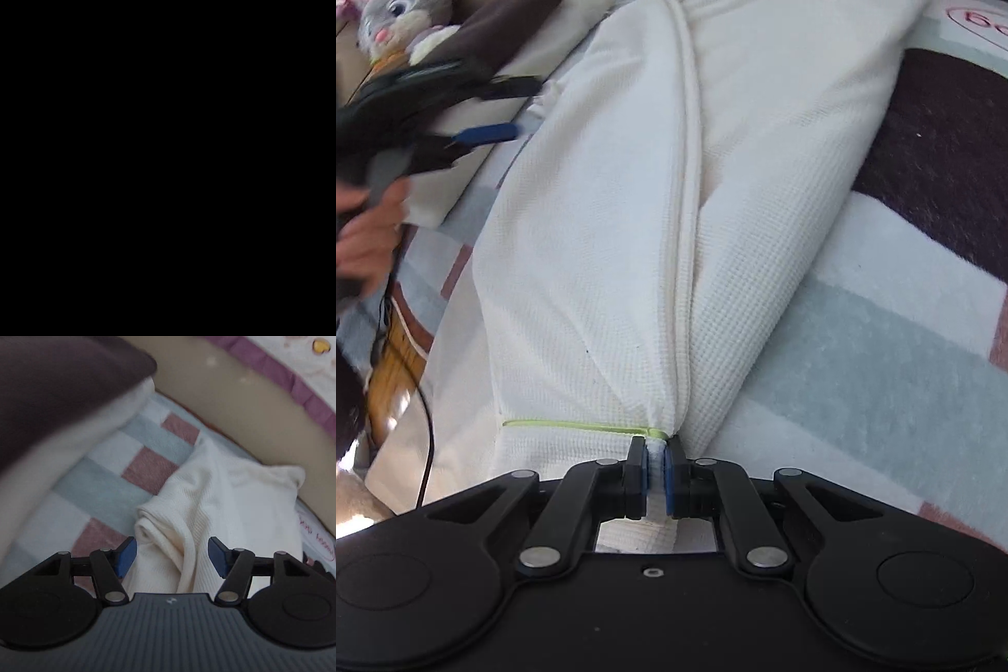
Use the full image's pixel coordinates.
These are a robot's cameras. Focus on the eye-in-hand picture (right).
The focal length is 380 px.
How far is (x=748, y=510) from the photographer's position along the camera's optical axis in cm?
7.1

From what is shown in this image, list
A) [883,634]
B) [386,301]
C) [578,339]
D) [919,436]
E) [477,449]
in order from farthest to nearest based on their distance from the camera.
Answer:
[386,301]
[477,449]
[578,339]
[919,436]
[883,634]

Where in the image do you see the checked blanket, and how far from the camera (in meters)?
(890, 362), 0.151 meters

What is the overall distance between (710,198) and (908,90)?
0.164 meters

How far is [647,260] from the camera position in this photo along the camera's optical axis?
0.165 m

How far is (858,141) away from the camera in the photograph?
6.60 inches

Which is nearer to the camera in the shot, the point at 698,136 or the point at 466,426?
the point at 698,136

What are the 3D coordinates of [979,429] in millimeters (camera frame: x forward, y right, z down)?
(122, 133, 37)

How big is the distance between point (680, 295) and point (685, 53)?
0.218 meters

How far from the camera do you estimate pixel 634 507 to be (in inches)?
3.71

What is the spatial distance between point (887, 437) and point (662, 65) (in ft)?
0.925

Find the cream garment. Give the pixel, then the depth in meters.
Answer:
[658,217], 0.170 meters

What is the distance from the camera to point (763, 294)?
16.3 centimetres

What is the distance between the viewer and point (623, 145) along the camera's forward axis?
0.679 feet

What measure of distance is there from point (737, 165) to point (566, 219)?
0.099 metres

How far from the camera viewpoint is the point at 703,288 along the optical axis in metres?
0.162

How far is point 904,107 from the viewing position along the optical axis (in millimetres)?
173

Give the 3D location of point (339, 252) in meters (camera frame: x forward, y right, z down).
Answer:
(0.170, -0.206, -0.056)

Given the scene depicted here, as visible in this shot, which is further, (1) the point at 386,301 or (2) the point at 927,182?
(1) the point at 386,301
